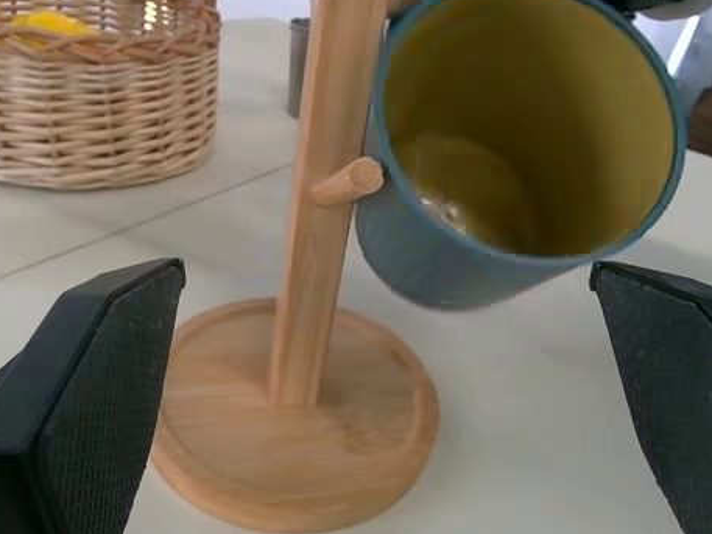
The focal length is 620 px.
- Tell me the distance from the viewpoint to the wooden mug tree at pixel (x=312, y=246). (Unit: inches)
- ~8.3 inches
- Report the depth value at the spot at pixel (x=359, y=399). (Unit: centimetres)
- ~26.1 centimetres
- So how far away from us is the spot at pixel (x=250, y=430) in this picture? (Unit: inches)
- ~9.4 inches
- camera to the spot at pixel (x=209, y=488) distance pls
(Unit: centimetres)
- ~21.5 centimetres
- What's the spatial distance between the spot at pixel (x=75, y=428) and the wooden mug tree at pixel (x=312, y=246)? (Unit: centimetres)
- ~15.0 centimetres
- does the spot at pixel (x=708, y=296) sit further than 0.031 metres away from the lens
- yes
